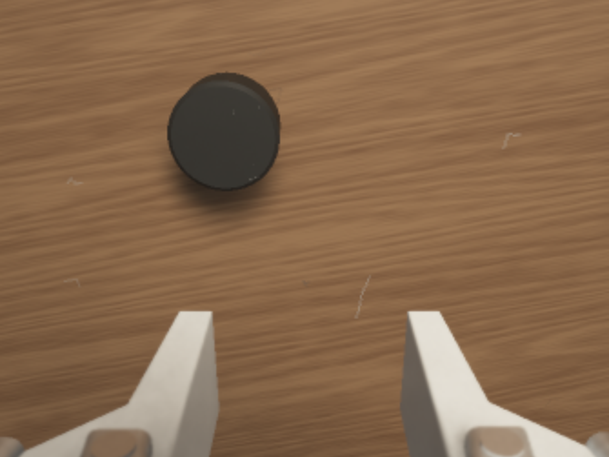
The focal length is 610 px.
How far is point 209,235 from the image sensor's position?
0.750 ft

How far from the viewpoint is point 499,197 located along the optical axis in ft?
0.739

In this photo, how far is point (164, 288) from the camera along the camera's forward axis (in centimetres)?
23.6

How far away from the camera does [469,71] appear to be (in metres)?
0.208

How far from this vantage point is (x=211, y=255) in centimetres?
23.2

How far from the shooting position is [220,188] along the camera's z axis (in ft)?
0.653

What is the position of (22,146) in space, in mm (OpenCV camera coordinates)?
(-97, -28, 215)

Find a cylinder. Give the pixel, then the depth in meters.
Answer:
(224, 132), 0.192 meters

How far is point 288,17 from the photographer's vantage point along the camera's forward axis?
0.659 ft

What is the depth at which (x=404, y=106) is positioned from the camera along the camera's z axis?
0.696ft
